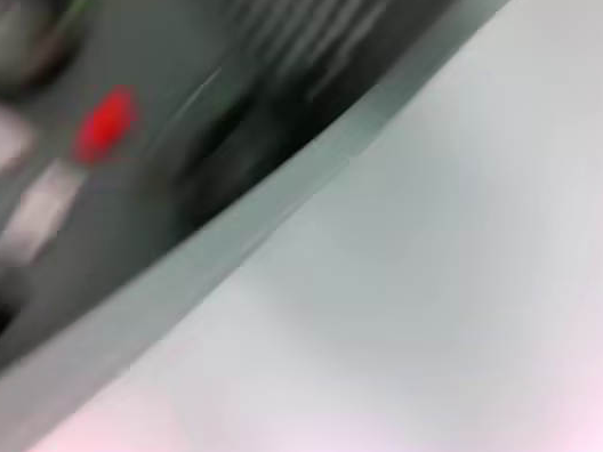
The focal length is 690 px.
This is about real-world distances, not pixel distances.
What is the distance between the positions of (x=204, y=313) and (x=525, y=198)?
0.651 ft

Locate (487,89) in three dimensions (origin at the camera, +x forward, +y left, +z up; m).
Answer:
(0.410, -0.109, 0.081)

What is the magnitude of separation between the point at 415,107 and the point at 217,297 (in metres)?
0.159

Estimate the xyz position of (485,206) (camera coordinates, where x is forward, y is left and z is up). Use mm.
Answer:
(385, -102, 11)

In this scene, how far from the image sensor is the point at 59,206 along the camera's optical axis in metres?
0.293

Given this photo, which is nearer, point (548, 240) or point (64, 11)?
point (64, 11)

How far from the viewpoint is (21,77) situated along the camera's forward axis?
1.011 feet

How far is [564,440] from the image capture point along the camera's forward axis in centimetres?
35.7

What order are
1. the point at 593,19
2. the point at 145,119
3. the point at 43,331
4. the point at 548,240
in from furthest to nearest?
the point at 593,19 > the point at 548,240 > the point at 145,119 > the point at 43,331

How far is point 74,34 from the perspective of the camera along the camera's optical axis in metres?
0.320

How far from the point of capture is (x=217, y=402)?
11.89 inches

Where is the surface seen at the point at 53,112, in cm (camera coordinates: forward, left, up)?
(31.6, 11.2, 5.1)

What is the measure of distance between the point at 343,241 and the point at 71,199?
13.0 centimetres

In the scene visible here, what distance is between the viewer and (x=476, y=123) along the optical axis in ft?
1.313

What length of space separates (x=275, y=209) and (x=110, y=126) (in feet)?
0.564

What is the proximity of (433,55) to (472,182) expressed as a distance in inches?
8.78

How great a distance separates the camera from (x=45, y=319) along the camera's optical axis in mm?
286

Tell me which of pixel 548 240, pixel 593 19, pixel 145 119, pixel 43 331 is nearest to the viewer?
pixel 43 331

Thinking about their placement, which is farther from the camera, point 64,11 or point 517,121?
point 517,121

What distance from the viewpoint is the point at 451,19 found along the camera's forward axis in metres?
0.168

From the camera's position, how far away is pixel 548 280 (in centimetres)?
38.5

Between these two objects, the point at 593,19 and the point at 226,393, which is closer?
the point at 226,393

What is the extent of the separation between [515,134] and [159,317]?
1.017ft
